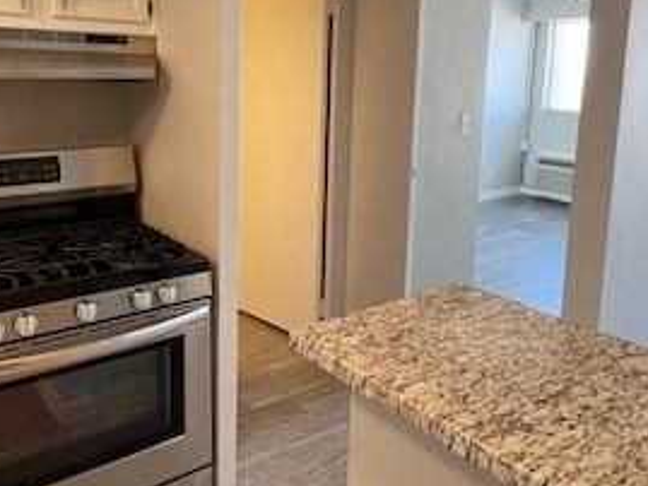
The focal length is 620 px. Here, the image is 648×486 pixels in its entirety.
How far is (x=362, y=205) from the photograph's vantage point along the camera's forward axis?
11.6 ft

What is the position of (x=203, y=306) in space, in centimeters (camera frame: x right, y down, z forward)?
(-40, 19, 208)

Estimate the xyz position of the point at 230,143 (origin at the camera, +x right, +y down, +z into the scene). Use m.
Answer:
(-0.31, -0.34, 2.00)

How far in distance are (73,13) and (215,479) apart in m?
1.71

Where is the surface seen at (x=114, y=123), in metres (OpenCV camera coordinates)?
(-0.88, -0.51, 2.52)

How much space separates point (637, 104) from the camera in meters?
2.39

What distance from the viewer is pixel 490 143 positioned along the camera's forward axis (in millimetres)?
7883

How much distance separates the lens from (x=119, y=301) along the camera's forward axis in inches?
73.7

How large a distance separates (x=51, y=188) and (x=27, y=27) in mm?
585

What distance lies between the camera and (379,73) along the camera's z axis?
330 centimetres

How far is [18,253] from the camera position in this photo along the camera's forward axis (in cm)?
199

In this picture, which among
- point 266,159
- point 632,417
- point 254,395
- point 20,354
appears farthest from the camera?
point 266,159

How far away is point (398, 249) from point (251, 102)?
1.28 m

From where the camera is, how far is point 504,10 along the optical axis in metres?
7.46

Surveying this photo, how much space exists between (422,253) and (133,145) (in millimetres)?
1731

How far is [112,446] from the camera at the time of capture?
6.58 ft

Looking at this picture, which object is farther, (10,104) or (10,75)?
(10,104)

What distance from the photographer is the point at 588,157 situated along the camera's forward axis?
2.44 m

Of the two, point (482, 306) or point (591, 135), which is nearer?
point (482, 306)

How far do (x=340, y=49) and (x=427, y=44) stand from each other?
493 millimetres

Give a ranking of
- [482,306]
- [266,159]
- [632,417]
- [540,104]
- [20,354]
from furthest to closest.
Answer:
[540,104] → [266,159] → [20,354] → [482,306] → [632,417]

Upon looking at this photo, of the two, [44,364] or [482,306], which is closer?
[482,306]

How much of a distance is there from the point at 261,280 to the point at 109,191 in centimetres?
167
